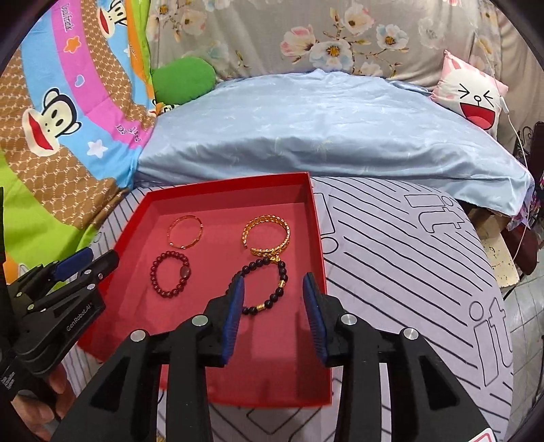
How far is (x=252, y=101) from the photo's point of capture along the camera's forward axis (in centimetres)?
59.3

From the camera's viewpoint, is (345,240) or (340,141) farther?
(340,141)

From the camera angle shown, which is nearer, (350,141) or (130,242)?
(130,242)

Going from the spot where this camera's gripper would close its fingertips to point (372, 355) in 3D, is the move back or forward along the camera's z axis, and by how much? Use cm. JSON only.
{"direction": "back", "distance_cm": 7.4}

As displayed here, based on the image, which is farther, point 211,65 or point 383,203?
point 211,65

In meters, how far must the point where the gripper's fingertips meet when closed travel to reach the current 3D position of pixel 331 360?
0.070

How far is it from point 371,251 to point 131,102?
32.64 inches

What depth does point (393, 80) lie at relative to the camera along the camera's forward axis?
29.73 inches

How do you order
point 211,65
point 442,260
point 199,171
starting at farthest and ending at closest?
1. point 211,65
2. point 199,171
3. point 442,260

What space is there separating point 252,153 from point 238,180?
15.8 centimetres

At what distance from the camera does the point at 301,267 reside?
0.706ft

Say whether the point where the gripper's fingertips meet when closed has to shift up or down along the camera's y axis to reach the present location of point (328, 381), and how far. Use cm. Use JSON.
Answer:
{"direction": "down", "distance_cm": 5.7}

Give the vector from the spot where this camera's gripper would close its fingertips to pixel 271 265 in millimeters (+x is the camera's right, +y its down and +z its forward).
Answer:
(-4, 3, 93)

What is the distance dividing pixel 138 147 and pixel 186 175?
0.182 meters

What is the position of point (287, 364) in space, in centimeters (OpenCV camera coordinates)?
(1.2, 11.4, 15.1)

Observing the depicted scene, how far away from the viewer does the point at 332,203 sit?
27.6cm

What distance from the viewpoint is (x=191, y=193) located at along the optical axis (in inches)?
10.88

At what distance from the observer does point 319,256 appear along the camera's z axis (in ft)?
0.582

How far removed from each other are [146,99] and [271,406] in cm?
91.4

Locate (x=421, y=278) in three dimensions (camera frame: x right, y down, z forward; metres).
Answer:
(0.159, 0.054, 0.181)

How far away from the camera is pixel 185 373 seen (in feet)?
0.163

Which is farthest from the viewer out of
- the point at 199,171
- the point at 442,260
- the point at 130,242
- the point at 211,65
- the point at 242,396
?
the point at 211,65

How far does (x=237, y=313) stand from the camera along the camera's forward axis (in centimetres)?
9.7

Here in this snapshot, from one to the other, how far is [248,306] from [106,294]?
0.172 meters

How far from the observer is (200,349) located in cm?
6.4

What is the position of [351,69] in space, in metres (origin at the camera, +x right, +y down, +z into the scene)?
(0.402, -0.824, 0.805)

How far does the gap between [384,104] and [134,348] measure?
0.755m
